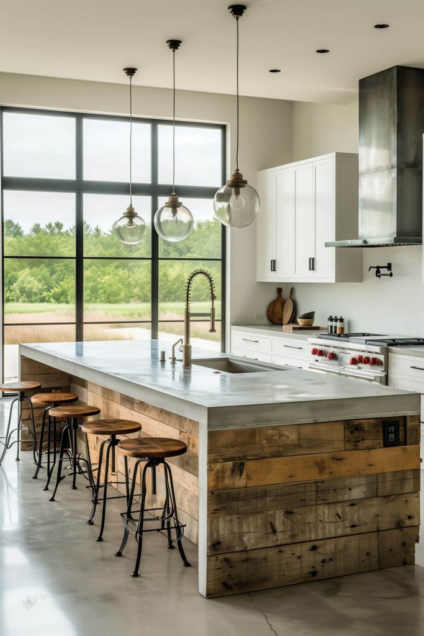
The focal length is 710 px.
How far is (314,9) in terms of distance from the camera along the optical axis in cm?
454

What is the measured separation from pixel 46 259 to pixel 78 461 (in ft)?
10.4

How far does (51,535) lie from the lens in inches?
152

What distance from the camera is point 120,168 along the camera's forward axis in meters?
8.10

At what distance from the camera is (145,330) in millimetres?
8227

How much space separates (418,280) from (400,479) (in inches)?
134

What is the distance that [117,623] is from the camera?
2.81m

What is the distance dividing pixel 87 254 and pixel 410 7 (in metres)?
4.58

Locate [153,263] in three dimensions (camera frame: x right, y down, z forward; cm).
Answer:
(-68, -64, 827)

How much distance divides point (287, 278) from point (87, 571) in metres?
5.01

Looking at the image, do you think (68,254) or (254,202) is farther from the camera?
(68,254)

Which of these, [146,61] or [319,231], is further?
[319,231]

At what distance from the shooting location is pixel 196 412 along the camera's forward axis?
10.2ft

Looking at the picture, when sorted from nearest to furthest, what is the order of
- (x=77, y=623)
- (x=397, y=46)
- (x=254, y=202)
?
(x=77, y=623) < (x=254, y=202) < (x=397, y=46)

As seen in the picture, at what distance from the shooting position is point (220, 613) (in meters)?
2.90

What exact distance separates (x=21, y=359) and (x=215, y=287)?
312cm

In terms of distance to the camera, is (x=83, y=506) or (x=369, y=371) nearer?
(x=83, y=506)

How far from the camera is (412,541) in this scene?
3469 millimetres

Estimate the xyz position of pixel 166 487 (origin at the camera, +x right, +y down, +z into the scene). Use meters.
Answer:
(-0.24, 0.89, 3.75)

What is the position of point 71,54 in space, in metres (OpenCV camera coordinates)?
(-1.10, -2.05, 5.56)

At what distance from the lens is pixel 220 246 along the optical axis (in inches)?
339

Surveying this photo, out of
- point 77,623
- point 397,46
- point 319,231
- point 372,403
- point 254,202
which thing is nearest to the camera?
point 77,623

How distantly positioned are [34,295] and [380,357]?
3960 millimetres
